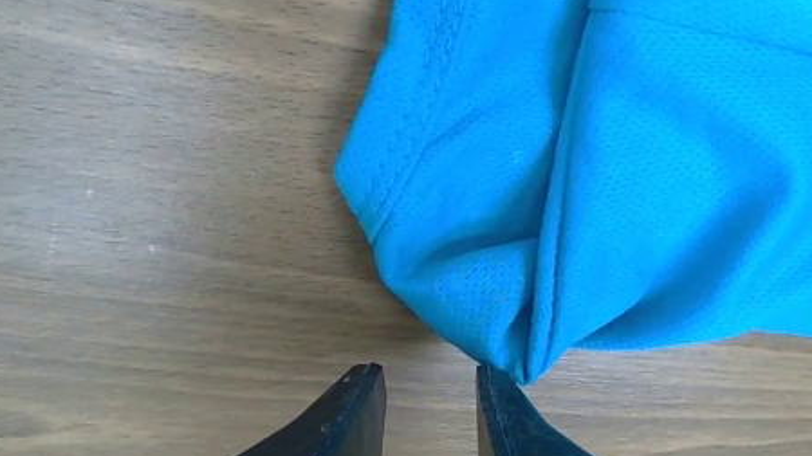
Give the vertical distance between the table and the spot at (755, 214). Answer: Its height is 2.6 centimetres.
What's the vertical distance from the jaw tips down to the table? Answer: The tips are 1.7 centimetres up.
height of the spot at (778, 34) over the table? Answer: It's 1.9 centimetres up.
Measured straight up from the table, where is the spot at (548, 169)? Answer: It's 1.6 centimetres up.
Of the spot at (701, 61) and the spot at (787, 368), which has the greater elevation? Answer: It's the spot at (701, 61).
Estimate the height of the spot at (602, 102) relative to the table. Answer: Its height is 1.9 centimetres.
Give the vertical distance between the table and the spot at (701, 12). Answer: It's 1.8 centimetres up.
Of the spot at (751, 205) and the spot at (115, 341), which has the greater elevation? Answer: It's the spot at (751, 205).
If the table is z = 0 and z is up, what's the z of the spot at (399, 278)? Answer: It's 1.6 centimetres up.
